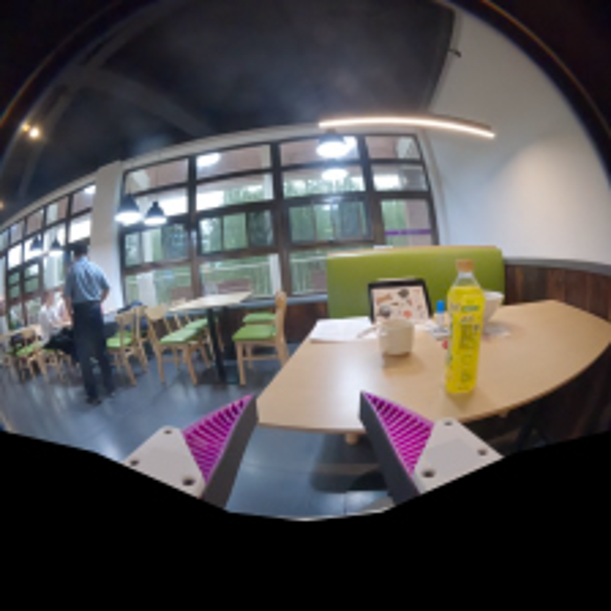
**Tell me: the spot at 293,255 or the spot at 148,375, which is nearer the camera?
A. the spot at 293,255 B. the spot at 148,375**
B. the spot at 148,375

**Tell me: the spot at 115,345 or the spot at 339,102, which is nearer the camera?
A. the spot at 339,102 B. the spot at 115,345**
B. the spot at 115,345

**If I'm looking through this camera, how far away is the spot at 265,203?
A. 1.77 m B. 3.12 m**
B. 3.12 m

**What depth does the camera see the spot at 315,246 at?
A. 3.20 m B. 5.31 m C. 1.93 m D. 8.80 m**
A. 3.20 m

**Looking at this photo, what's the depth of the spot at 249,203?
A. 5.64 m B. 3.11 m**
B. 3.11 m

**Between the spot at 293,255 and the spot at 265,203, how far is it?
A. 0.85 m B. 1.86 m**
A. 0.85 m

**Give an estimate of the distance between the spot at 315,246 and the spot at 249,203.
A. 1.13 m B. 0.55 m C. 0.79 m**
A. 1.13 m

**distance from the spot at 148,375 to the spot at 339,102?
A. 4.19 m B. 2.35 m**
A. 4.19 m

